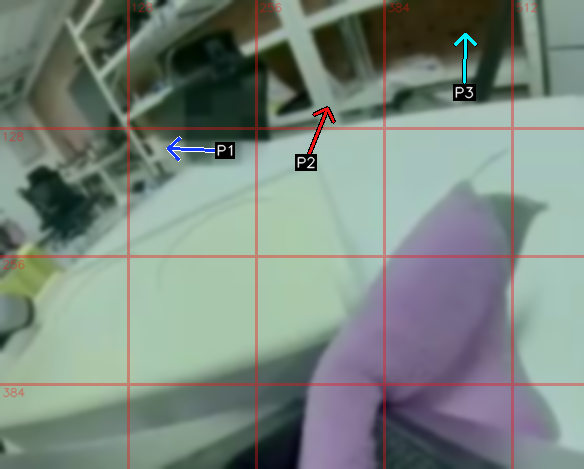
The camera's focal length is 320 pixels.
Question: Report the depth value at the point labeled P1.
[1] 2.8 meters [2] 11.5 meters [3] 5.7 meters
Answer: [1] 2.8 meters

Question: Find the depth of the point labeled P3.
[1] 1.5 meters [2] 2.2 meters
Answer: [1] 1.5 meters

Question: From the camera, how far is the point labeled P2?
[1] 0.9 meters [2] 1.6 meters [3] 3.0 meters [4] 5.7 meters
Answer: [2] 1.6 meters

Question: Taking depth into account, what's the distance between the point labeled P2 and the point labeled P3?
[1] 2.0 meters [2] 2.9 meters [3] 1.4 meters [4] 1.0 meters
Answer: [4] 1.0 meters

